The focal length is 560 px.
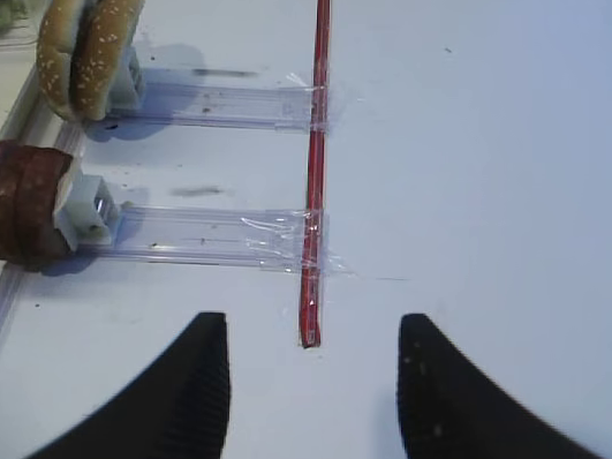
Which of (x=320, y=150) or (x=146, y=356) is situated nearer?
(x=146, y=356)

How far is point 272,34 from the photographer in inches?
17.38

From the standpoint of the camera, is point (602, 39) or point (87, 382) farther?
point (602, 39)

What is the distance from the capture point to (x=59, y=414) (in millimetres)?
282

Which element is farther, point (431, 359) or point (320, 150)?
point (320, 150)

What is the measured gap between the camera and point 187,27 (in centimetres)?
44.3

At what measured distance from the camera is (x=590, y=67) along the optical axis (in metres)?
0.428

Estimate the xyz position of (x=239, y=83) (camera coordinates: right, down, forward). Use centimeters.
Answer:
(-4.9, -10.7, 41.0)

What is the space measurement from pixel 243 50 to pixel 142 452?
397 mm

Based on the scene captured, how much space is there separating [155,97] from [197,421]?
1.122 feet

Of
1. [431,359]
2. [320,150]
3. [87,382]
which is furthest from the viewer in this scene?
[320,150]

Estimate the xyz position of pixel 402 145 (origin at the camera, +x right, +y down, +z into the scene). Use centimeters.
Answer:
(6.6, -5.7, 38.0)

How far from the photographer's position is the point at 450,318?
313 mm

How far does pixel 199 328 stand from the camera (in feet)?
0.359

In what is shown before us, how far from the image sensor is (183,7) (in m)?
0.456

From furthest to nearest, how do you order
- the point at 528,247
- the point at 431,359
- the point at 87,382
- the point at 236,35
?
1. the point at 236,35
2. the point at 528,247
3. the point at 87,382
4. the point at 431,359

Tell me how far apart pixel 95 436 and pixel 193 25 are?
1.375 ft

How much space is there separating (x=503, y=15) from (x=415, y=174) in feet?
0.636

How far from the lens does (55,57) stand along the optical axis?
0.311 metres

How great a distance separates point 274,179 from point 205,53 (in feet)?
0.437

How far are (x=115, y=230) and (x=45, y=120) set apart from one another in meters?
0.113

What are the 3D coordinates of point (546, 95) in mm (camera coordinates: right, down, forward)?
(178, -99, 410)

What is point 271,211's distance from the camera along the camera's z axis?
34.9cm
